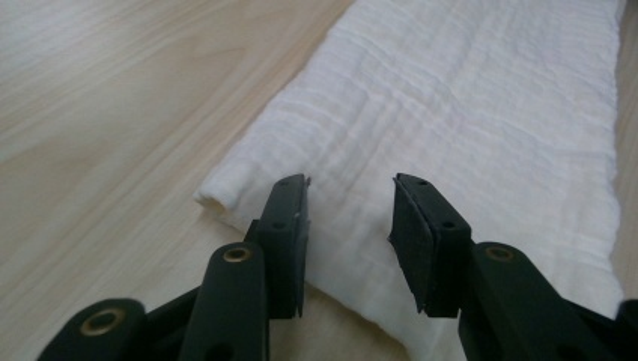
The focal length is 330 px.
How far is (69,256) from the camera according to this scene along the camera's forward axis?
0.102 meters

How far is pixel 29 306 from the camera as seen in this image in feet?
0.311

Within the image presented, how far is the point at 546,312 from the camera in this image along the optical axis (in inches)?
2.09

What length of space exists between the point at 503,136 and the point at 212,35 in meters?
0.145

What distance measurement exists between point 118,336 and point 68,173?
89 millimetres

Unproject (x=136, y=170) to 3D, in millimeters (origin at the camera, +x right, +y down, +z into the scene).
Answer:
(-66, -3, 119)

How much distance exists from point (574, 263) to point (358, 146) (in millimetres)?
82

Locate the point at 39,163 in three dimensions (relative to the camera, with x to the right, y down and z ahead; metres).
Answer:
(-0.098, -0.006, 0.114)

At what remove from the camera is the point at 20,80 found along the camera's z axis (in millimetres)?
128

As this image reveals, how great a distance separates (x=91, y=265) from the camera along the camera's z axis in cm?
10.2

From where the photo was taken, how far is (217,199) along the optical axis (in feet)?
0.346

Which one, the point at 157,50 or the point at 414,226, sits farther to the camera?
the point at 157,50

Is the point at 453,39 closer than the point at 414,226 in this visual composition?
No

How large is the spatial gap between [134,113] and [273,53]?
0.221 feet

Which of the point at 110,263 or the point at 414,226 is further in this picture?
the point at 110,263

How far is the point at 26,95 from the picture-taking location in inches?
4.94

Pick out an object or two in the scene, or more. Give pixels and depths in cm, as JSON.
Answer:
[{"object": "cloth", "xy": [467, 136], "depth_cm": 14.7}]

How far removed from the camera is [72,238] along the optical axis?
0.105 m
